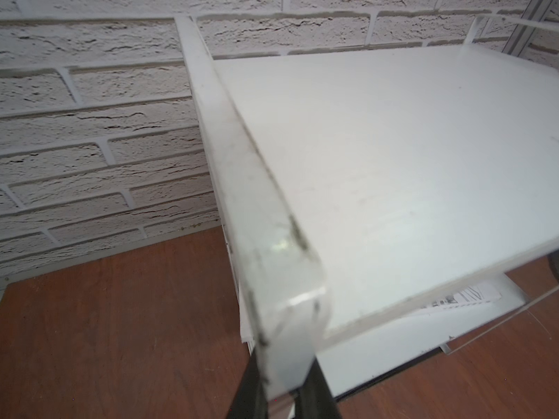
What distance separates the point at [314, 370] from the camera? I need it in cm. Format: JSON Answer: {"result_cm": 7.2}
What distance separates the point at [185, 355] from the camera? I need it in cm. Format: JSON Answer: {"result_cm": 35.6}
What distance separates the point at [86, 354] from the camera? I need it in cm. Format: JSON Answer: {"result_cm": 35.6}
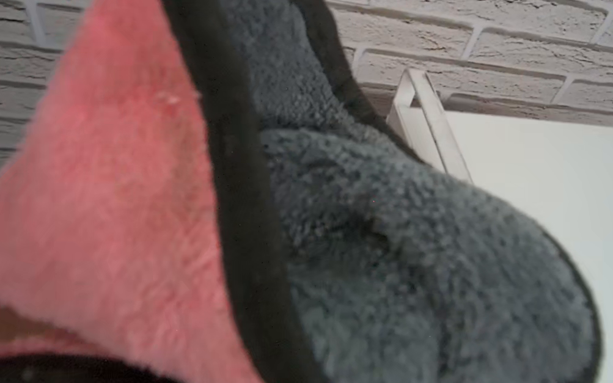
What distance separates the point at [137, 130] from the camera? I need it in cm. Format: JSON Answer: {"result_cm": 5.9}
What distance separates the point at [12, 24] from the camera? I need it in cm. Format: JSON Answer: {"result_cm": 41.9}
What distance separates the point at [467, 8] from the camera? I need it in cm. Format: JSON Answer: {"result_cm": 42.8}
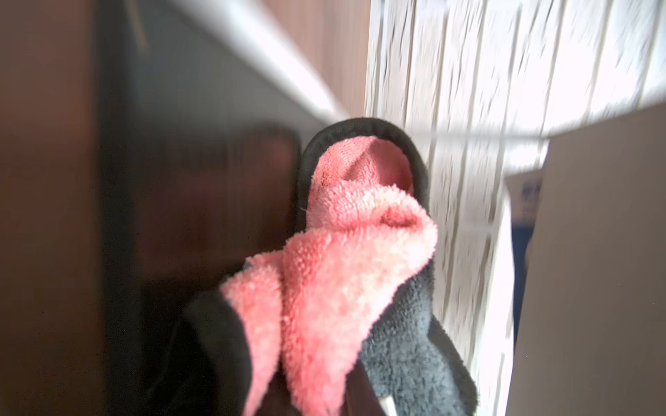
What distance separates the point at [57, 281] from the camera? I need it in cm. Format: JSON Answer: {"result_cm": 4.1}
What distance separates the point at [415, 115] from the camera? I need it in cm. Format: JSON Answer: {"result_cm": 35.0}
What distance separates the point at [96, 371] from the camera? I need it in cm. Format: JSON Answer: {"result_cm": 4.9}
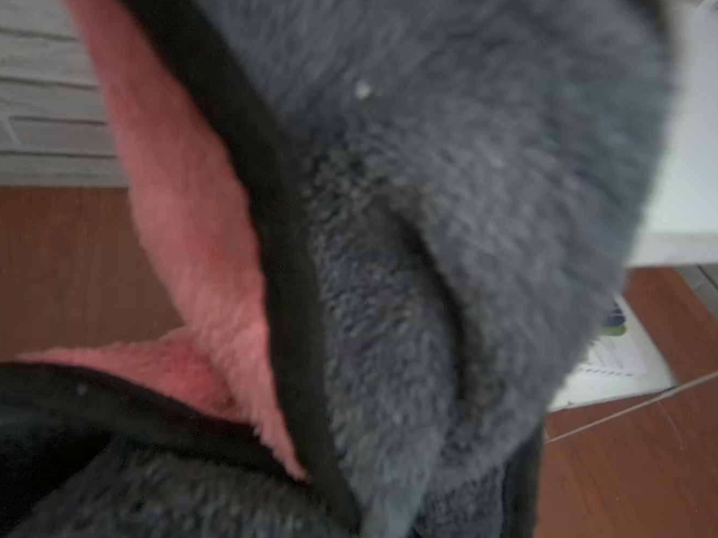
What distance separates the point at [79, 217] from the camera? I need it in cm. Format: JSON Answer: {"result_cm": 43.7}
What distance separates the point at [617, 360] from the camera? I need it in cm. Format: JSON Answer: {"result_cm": 29.4}
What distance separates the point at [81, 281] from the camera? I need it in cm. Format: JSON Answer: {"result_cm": 39.7}
